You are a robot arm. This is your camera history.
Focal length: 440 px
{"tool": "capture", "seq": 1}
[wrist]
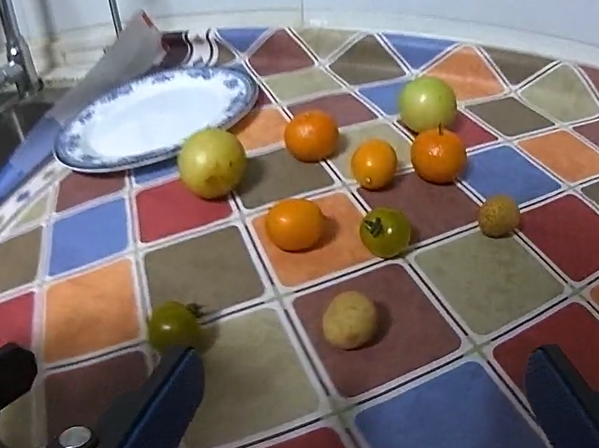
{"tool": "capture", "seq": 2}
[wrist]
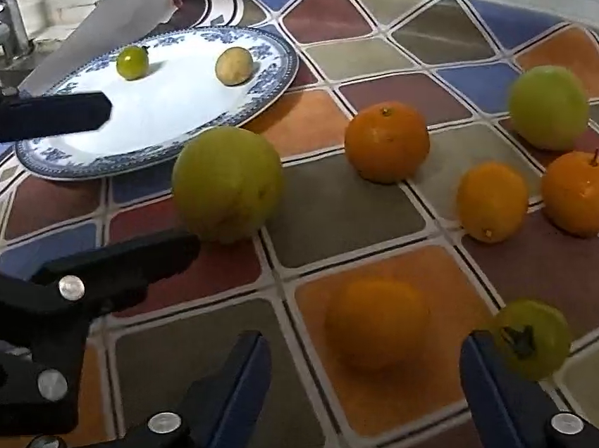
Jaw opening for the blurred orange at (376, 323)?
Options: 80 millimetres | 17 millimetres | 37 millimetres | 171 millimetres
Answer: 37 millimetres
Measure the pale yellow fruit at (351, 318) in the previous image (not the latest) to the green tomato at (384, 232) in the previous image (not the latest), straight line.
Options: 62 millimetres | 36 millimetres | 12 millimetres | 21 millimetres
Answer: 62 millimetres
